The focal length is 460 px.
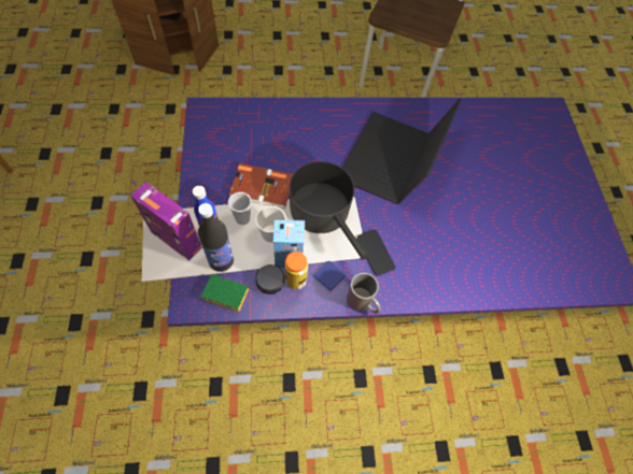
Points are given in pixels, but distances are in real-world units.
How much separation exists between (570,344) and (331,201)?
143.7 cm

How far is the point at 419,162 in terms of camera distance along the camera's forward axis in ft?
4.965

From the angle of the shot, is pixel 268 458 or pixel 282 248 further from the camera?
pixel 268 458

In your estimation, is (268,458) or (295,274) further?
(268,458)

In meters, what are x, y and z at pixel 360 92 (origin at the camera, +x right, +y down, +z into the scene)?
(0.265, -0.875, 2.777)

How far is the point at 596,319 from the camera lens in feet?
7.157

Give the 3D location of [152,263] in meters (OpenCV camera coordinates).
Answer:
(-0.488, 0.080, 1.364)

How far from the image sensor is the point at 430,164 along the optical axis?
52.85 inches

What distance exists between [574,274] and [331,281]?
0.775 metres

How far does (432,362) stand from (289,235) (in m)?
1.150

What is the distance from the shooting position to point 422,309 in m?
1.349

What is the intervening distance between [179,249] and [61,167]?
1.470m

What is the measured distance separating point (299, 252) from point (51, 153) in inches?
73.59

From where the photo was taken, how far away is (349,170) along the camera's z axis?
155.2cm

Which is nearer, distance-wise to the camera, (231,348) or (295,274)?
(295,274)

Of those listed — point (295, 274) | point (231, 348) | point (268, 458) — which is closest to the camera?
point (295, 274)

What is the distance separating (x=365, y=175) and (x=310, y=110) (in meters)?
0.347

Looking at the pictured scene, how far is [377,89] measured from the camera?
279.8cm

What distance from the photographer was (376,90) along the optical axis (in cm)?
279.3

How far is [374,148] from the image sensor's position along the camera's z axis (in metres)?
1.601

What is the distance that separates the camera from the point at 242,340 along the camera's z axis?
204.1 cm

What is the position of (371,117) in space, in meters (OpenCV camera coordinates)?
(0.202, -0.436, 1.667)

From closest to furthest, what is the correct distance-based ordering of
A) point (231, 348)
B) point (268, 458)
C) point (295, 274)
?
point (295, 274) < point (268, 458) < point (231, 348)
